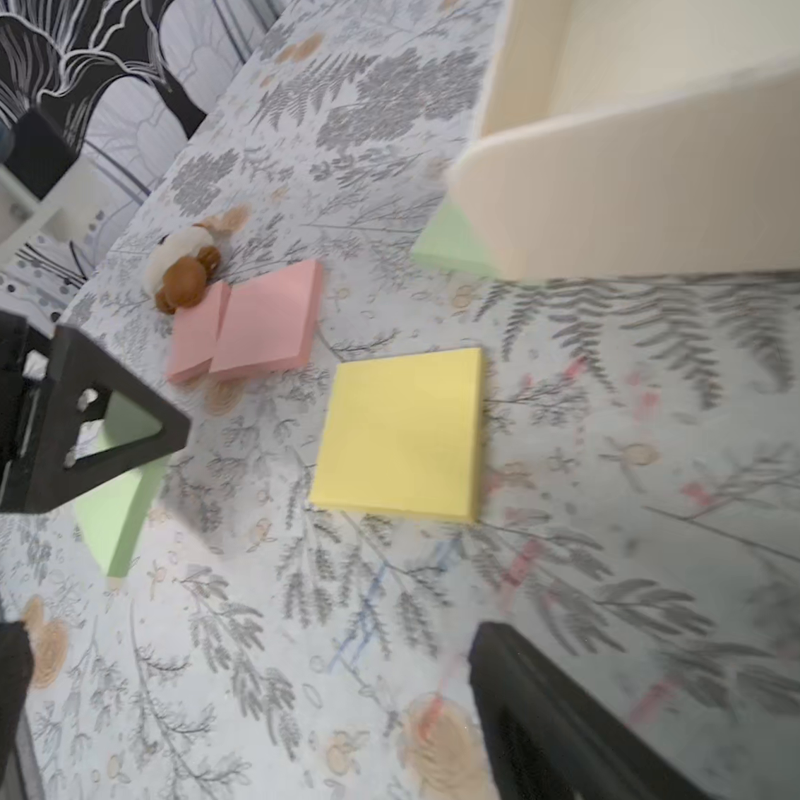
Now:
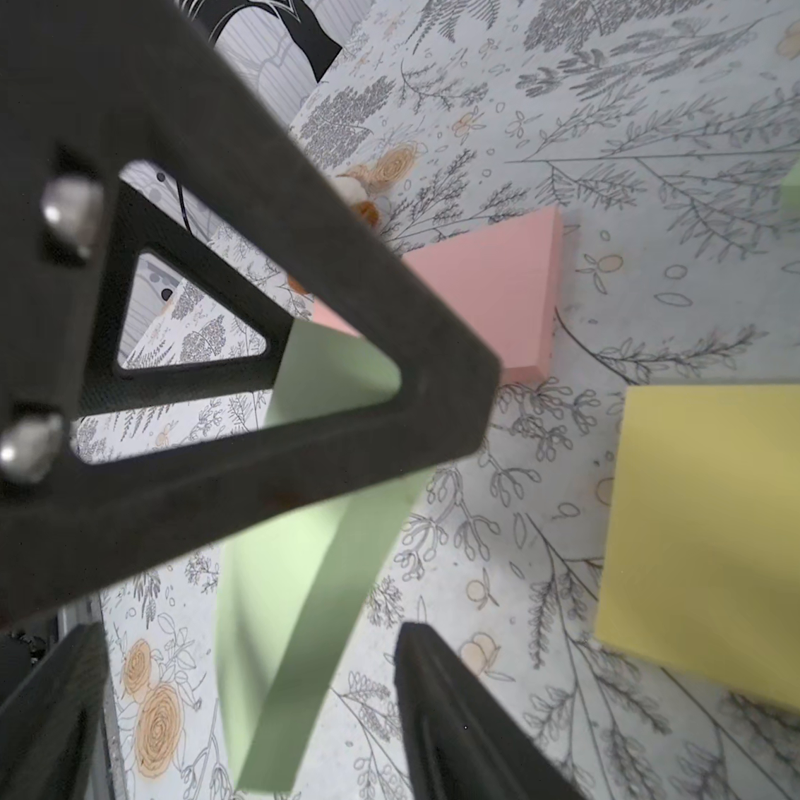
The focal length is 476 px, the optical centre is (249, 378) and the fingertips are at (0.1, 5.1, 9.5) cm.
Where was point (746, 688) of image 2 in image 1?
[366, 506]
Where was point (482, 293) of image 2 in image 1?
[274, 314]
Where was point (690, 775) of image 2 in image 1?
[346, 559]
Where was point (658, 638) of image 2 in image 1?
[336, 492]
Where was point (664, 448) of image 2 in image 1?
[349, 396]
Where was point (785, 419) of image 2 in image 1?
[400, 375]
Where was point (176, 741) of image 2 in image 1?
[64, 655]
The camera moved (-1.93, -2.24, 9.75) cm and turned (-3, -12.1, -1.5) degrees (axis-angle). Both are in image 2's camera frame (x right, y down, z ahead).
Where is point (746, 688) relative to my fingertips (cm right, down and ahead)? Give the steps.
Same point in image 1: (366, 506)
Lens distortion: small
Without the rotation = (366, 506) rotated by (3, 12.1, 1.5) degrees = (474, 493)
Disparity in x = 474 - 746 = -272 px
Pixels from centre = 474 - 249 = 225 px
Depth = (focal length * move right - pixels from centre * move ahead) / disparity = (476 * (-1.93) - 225 * 9.75) / (-272) = (-918.68 - 2193.75) / (-272) = -3112.43 / (-272) = 11.4 cm
Right of the camera ≈ 12.0 cm
Down from the camera ≈ 7.0 cm
Offset = (right, down, depth) - fingertips = (12.0, 7.0, 11.4) - (0.1, 5.1, 9.5) = (11.9, 1.9, 1.9) cm
Between the fingers? no
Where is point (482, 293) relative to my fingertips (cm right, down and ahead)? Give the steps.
Same point in image 1: (274, 314)
Lens distortion: small
Without the rotation = (274, 314) rotated by (3, 12.1, 1.5) degrees = (380, 288)
Disparity in x = 380 - 482 = -102 px
Pixels from centre = 380 - 249 = 131 px
Depth = (focal length * move right - pixels from centre * move ahead) / disparity = (476 * (-1.93) - 131 * 9.75) / (-102) = (-918.68 - 1277.25) / (-102) = -2195.93 / (-102) = 21.5 cm
Right of the camera ≈ 10.6 cm
Down from the camera ≈ -3.6 cm
Offset = (right, down, depth) - fingertips = (10.6, -3.6, 21.5) - (0.1, 5.1, 9.5) = (10.5, -8.7, 12.0) cm
Between the fingers? no
